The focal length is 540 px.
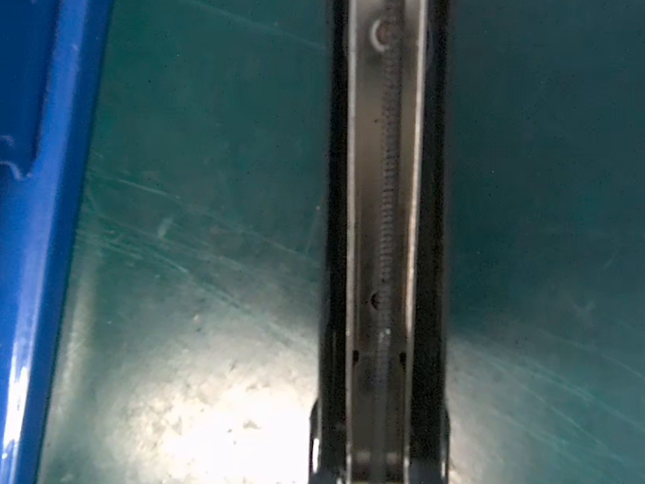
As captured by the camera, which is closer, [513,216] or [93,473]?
[513,216]

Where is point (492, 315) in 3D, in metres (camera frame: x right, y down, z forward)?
(0.039, 0.015, 0.122)

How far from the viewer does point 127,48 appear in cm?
12.0

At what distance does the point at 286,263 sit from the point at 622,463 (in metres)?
0.09

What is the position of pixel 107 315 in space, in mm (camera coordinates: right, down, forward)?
(-51, 16, 135)

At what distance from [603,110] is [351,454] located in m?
0.08

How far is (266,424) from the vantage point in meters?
0.14

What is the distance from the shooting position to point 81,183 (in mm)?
127

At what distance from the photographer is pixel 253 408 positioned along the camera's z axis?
0.444 feet

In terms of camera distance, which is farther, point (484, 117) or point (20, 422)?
point (20, 422)

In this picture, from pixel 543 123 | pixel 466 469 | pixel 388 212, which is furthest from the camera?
pixel 466 469

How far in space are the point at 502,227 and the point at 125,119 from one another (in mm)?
88

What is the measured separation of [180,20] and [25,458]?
0.10m

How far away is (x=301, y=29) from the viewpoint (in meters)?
0.11

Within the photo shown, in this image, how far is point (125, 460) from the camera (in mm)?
143

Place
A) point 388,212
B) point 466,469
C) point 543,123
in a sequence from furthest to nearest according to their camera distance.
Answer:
point 466,469 → point 543,123 → point 388,212

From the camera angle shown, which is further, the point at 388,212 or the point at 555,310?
the point at 555,310

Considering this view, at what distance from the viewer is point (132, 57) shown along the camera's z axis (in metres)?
0.12

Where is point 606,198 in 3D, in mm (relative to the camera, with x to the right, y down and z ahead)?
(62, -9, 113)

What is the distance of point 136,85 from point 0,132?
2.8cm

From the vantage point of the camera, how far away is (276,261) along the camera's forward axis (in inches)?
4.97

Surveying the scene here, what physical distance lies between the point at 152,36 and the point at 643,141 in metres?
0.11

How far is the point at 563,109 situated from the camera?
0.11m
